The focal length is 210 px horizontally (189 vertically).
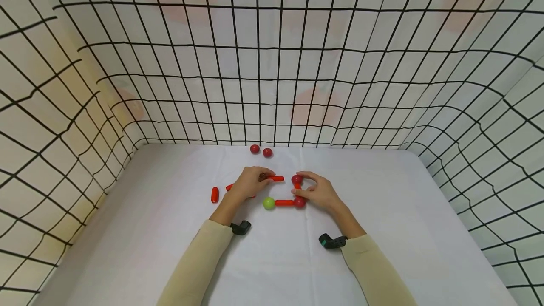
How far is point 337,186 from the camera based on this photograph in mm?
642

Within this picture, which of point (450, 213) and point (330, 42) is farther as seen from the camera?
point (450, 213)

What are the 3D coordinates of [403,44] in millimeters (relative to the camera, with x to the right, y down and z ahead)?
(316, -283, 477)

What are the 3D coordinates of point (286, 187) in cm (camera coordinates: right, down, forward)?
(5.9, 11.7, 63.6)

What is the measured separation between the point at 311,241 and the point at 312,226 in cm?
4.5

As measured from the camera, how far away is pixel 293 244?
505 millimetres

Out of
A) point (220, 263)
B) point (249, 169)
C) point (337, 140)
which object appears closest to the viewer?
point (220, 263)

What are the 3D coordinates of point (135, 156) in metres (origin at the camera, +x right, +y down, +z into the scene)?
(-0.454, 0.009, 0.706)

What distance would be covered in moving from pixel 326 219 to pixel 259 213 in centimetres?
18.4

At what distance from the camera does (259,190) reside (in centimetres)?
57.1

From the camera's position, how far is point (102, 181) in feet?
1.845

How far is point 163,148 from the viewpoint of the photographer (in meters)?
0.736

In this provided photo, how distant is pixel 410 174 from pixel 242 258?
0.598 meters

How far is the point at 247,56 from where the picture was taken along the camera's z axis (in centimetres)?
51.1

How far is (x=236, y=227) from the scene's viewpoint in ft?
1.624

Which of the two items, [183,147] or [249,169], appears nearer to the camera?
[249,169]

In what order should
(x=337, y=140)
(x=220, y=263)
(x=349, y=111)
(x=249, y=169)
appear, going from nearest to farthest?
(x=220, y=263) < (x=249, y=169) < (x=349, y=111) < (x=337, y=140)

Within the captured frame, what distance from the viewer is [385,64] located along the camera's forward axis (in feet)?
1.676

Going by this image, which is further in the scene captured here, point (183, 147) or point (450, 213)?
point (183, 147)

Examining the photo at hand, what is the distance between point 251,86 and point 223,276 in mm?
529

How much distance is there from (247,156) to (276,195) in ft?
0.624

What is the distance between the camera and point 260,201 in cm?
59.3

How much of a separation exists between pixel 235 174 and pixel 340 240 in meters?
0.361
